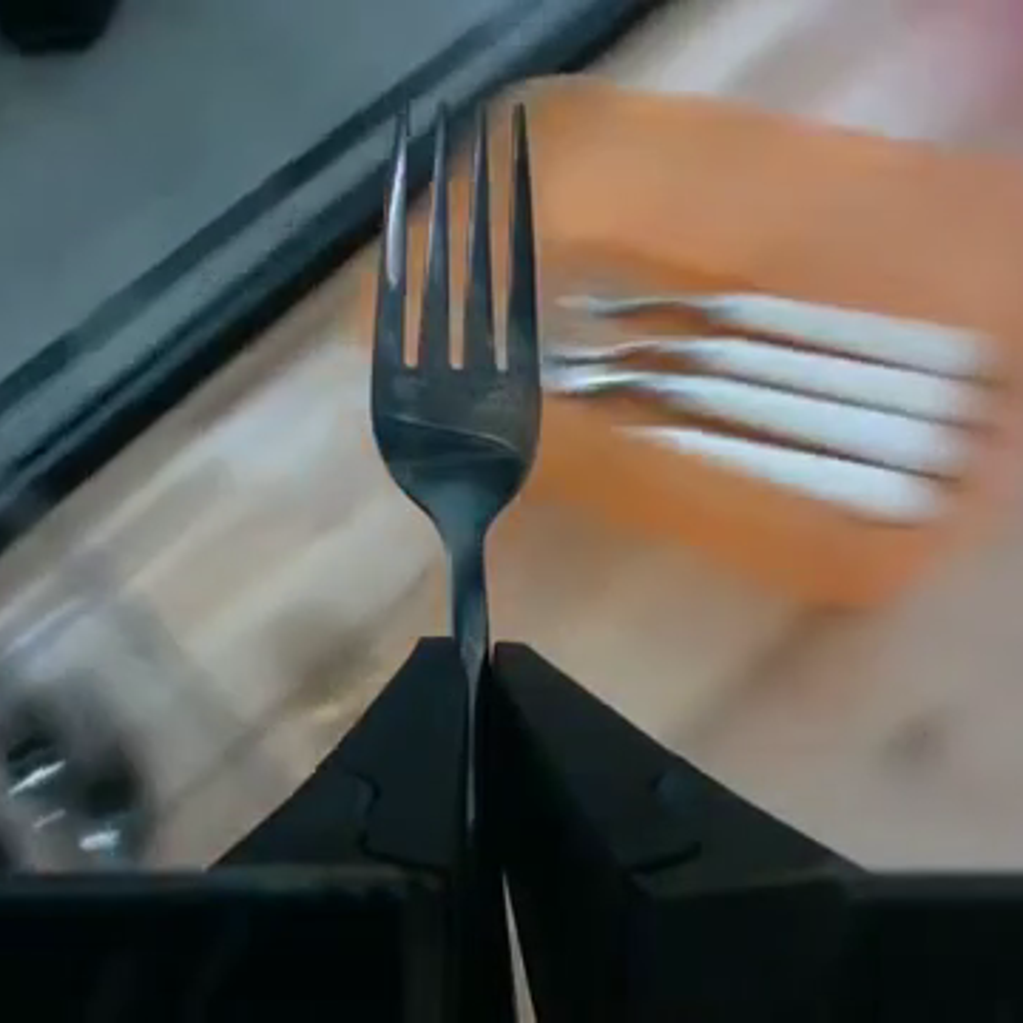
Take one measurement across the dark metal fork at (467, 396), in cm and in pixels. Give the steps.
Actual size ≈ 2.3 cm
Endpoints: (373, 396), (538, 396)
Apparent size = 538 - 373 = 165 px
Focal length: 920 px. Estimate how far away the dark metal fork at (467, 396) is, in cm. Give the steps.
Depth = focal length * actual size / apparent size = 920 * 2.3 / 165 = 12.8 cm
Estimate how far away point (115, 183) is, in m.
1.748
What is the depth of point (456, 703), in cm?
8.7
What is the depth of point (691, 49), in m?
0.411
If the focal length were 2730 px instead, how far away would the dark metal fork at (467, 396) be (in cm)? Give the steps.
Depth = focal length * actual size / apparent size = 2730 * 2.3 / 165 = 38.1 cm
